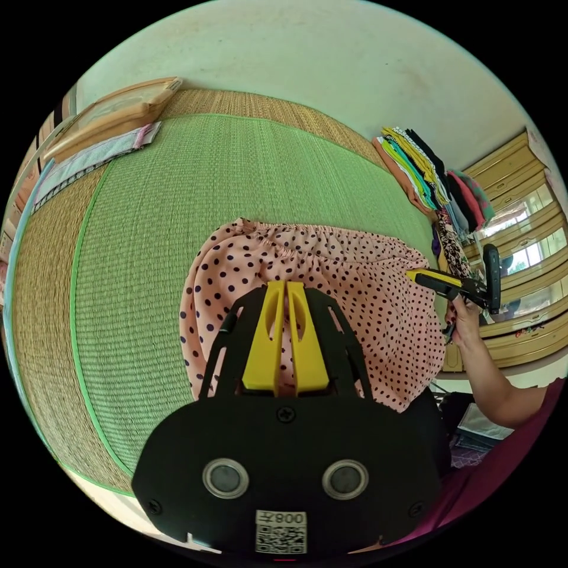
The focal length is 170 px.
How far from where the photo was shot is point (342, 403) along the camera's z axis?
1.98 inches

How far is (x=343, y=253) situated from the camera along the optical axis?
0.348 m

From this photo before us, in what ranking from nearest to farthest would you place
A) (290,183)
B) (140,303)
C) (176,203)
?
(140,303) → (176,203) → (290,183)

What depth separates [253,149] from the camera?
13.76 inches

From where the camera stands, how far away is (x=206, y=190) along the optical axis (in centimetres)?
27.4

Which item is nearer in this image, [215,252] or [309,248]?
[215,252]

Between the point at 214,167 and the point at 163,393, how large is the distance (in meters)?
0.444

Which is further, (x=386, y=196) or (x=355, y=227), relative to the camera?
(x=386, y=196)

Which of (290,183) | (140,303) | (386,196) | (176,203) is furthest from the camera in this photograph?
(386,196)

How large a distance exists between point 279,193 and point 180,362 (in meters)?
0.382

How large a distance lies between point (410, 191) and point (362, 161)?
378mm

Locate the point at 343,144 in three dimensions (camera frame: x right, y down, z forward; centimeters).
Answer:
(26.1, -67.6, 57.8)

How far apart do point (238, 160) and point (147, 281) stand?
337mm

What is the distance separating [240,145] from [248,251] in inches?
13.57

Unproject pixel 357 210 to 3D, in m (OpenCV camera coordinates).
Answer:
(0.213, -0.242, 0.454)

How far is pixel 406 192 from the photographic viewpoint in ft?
2.428

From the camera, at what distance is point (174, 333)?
0.210 metres

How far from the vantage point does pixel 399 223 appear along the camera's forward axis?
22.87 inches

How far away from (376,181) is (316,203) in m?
0.468

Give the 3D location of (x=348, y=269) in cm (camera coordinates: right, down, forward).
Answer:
(12.9, -4.1, 33.6)

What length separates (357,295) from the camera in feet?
1.072

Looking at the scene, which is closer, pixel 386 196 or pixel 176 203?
pixel 176 203

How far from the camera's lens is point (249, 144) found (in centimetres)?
34.8
